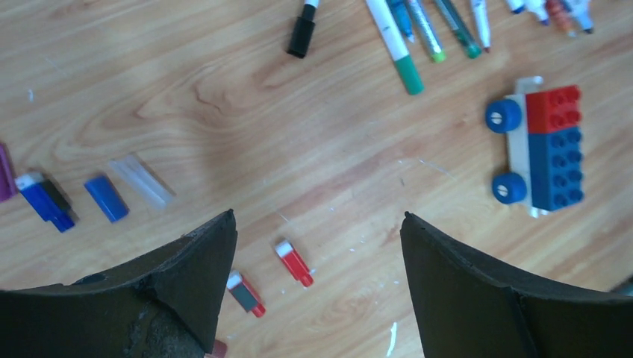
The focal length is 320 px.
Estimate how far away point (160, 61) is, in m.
0.21
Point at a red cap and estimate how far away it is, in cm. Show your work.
Location: (295, 262)
Endpoints: (279, 242), (310, 286)
Size in pixels = sqrt((310 - 279)^2 + (286 - 242)^2) = 54 px
Actual size: about 4.3 cm
Distance from the camera = focal length * actual size / size in pixels = 320 * 4.3 / 54 = 25.5 cm
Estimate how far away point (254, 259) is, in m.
0.25
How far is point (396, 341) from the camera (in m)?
0.29
